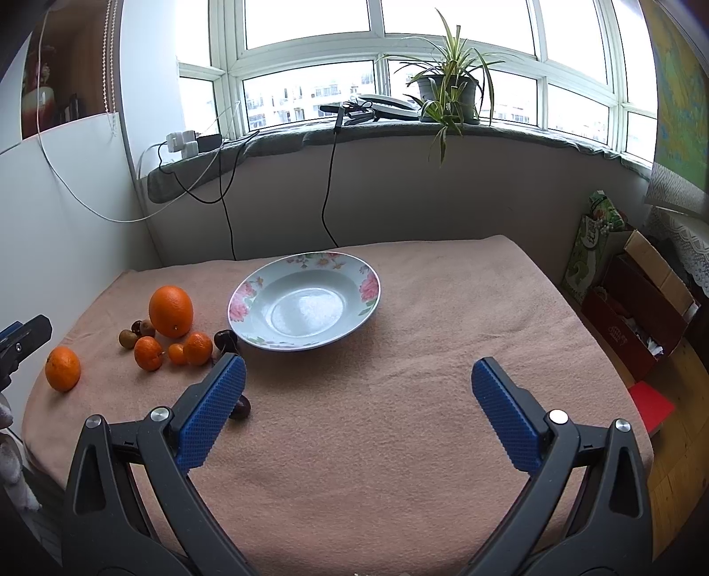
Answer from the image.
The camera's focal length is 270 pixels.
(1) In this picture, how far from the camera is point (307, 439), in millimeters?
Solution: 188 mm from the camera.
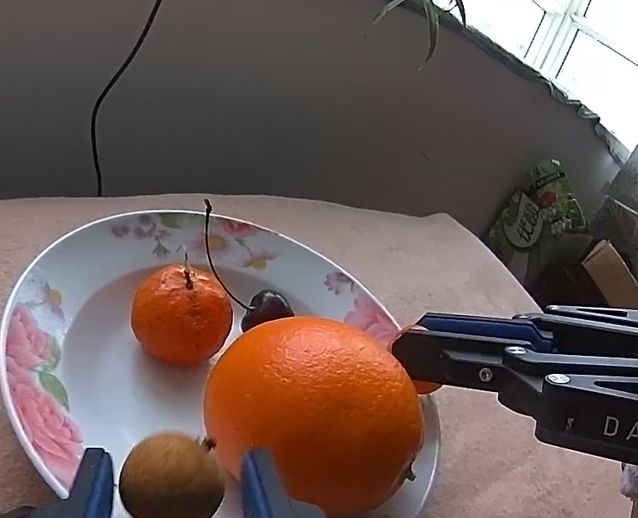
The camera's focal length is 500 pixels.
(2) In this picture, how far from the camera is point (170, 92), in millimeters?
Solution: 403 mm from the camera.
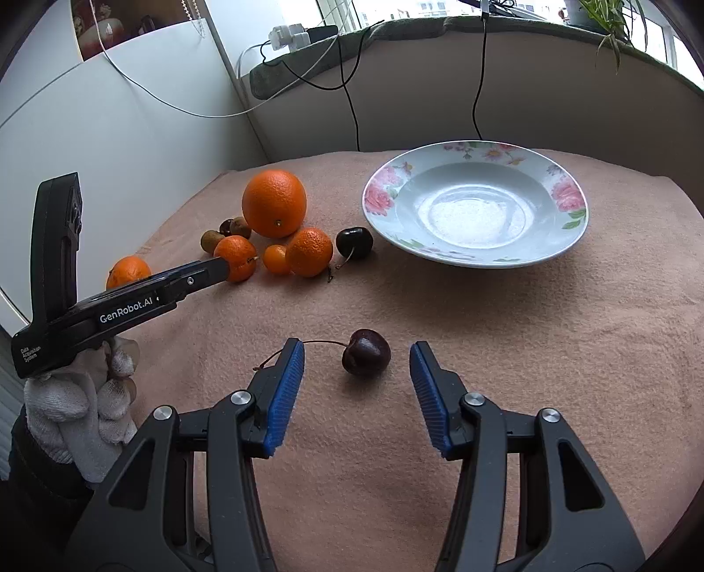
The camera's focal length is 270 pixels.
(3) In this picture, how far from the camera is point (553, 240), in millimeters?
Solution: 137 mm from the camera.
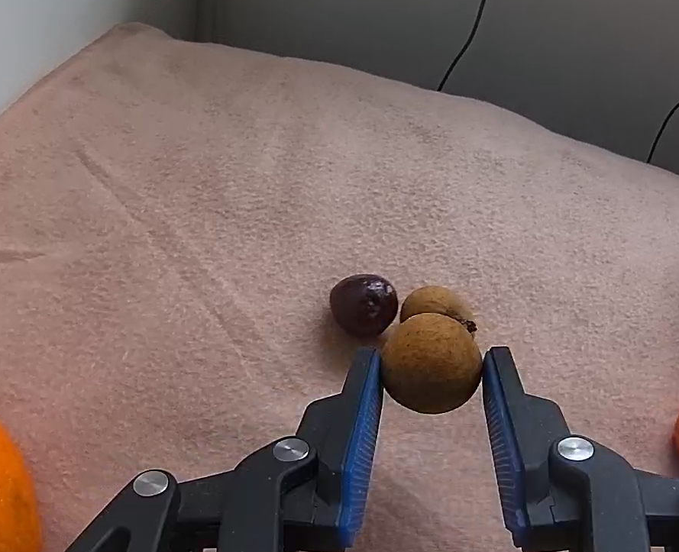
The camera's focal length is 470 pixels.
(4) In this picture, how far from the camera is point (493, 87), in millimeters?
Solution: 403 mm from the camera.
